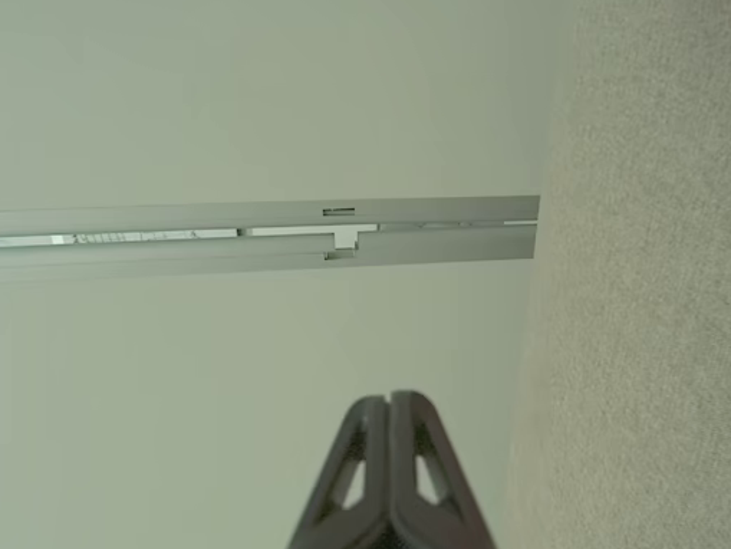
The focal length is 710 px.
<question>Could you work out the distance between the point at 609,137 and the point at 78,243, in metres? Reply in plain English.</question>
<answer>Somewhere around 0.627 meters.</answer>
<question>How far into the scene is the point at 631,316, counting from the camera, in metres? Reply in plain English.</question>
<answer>Roughly 0.288 meters.</answer>
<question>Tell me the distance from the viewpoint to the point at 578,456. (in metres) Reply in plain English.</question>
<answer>0.347 meters.</answer>
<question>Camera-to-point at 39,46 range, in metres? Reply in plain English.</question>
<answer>It's 0.703 meters away.</answer>
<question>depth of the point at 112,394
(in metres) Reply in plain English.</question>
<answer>0.859 meters.</answer>
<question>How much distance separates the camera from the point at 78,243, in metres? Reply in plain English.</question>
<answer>Looks like 0.784 meters.</answer>
